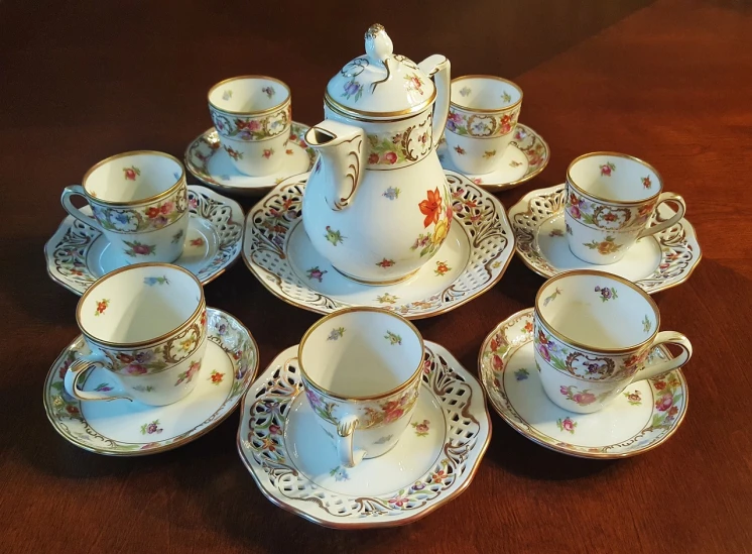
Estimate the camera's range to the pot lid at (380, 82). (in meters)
0.497 m.

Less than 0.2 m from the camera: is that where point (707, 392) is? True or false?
False.

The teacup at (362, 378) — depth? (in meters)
0.492 m.

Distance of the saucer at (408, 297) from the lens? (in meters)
0.551 m.

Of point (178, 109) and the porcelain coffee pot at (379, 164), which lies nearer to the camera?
The porcelain coffee pot at (379, 164).

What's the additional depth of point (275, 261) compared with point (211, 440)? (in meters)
0.084 m.

